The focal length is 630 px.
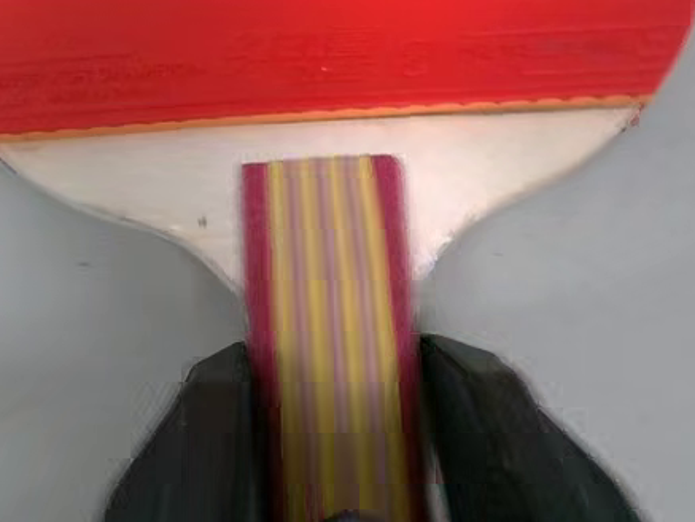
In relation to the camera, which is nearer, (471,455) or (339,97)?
(471,455)

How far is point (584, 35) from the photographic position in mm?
113

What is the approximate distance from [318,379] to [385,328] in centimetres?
1.2

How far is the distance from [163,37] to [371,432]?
0.072m

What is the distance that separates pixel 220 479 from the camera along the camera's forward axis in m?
0.064

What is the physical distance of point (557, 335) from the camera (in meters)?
0.116

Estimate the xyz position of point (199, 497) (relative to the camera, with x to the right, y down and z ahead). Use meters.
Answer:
(-0.015, 0.025, 0.062)

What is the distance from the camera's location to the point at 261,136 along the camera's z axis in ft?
0.342

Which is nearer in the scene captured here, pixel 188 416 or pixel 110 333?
pixel 188 416

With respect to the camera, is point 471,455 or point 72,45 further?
point 72,45

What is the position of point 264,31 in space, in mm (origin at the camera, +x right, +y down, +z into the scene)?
(-14, -38, 106)

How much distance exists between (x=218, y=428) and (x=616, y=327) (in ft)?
0.260

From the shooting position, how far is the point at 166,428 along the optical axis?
0.227 ft

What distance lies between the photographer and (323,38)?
0.107m

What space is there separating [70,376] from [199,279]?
0.092 ft

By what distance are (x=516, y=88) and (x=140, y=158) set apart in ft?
0.209

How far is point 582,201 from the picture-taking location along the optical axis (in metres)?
0.125

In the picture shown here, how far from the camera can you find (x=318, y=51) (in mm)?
107

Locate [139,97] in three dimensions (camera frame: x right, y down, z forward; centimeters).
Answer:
(-3.5, -2.7, 10.3)

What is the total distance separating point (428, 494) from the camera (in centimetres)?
8.4

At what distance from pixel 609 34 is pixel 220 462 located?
0.096m
